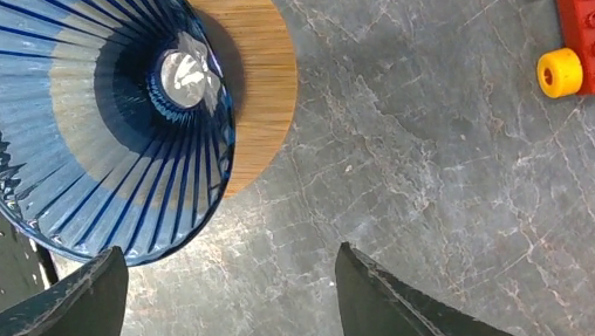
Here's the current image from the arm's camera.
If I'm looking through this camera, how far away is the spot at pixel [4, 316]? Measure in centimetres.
8.7 cm.
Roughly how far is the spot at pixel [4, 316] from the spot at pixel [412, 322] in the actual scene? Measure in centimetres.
7.5 cm.
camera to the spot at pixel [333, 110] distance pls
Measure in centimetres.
34.0 cm.
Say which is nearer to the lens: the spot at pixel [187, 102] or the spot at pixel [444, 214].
The spot at pixel [187, 102].
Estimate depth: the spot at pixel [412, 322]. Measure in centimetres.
9.0 cm.
